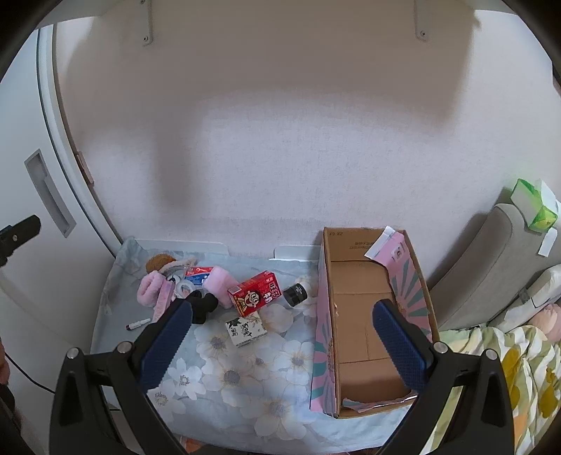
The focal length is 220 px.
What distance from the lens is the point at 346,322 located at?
0.359 metres

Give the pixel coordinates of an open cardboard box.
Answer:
[323,350]

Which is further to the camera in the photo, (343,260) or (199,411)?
(343,260)

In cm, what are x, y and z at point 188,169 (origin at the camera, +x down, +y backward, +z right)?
(-10.4, -31.7, -14.4)

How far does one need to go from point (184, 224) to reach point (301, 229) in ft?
0.764

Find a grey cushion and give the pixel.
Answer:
(491,263)

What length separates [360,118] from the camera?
0.245m

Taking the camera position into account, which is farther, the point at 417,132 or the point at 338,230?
the point at 338,230

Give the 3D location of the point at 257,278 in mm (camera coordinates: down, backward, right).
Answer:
(79, -379, -37)

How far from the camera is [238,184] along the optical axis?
0.337 m

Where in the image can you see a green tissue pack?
(533, 207)

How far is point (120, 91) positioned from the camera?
205mm

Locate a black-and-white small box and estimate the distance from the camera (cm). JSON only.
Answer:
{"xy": [245, 329], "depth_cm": 35.5}

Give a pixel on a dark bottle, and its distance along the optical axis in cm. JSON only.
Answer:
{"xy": [296, 294], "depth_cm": 38.2}

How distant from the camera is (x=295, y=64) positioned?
0.202m

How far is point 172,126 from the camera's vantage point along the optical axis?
0.262 m

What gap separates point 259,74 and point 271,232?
0.278m

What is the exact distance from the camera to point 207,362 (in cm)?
31.8

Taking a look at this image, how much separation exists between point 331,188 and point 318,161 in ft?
0.178

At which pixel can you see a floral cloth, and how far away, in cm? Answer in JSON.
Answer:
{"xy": [245, 385], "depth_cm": 29.2}

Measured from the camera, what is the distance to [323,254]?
0.371 metres

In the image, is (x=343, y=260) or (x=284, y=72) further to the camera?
(x=343, y=260)
